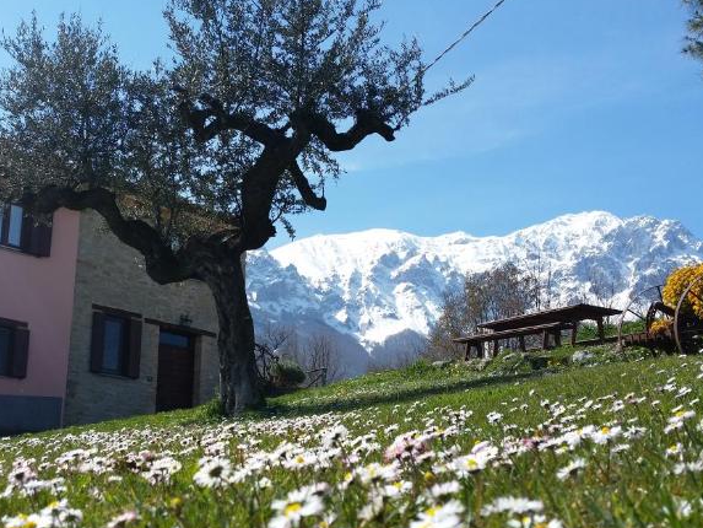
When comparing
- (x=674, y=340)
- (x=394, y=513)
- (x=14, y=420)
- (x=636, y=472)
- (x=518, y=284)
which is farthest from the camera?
(x=518, y=284)

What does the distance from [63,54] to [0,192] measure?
330 centimetres

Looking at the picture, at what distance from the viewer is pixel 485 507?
2535 mm

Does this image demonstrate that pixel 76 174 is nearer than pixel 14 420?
Yes

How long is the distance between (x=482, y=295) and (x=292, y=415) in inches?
1357

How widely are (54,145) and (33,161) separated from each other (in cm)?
56

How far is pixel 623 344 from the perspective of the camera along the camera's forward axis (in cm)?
1736

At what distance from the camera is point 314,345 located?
6649 centimetres

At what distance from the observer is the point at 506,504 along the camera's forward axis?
2.25 metres

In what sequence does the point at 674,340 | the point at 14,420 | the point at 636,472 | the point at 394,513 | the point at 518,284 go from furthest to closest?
1. the point at 518,284
2. the point at 14,420
3. the point at 674,340
4. the point at 636,472
5. the point at 394,513

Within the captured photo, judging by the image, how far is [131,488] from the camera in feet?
12.7

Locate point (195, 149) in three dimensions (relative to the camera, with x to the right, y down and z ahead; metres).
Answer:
(-3.25, -2.40, 17.03)

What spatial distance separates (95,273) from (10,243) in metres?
2.82

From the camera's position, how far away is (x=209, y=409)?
1683cm

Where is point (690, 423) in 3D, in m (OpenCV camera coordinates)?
(1.79, 0.85, 4.64)

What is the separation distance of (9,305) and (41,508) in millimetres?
20370

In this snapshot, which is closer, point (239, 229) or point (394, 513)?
point (394, 513)

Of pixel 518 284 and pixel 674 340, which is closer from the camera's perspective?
pixel 674 340

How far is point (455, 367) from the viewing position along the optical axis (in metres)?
21.7

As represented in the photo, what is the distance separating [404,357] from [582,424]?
61028 mm

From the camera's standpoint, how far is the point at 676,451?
381 centimetres

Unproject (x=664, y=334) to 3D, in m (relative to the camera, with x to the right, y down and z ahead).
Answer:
(5.59, 1.28, 15.72)

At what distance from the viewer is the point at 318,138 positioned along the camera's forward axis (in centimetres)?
1676
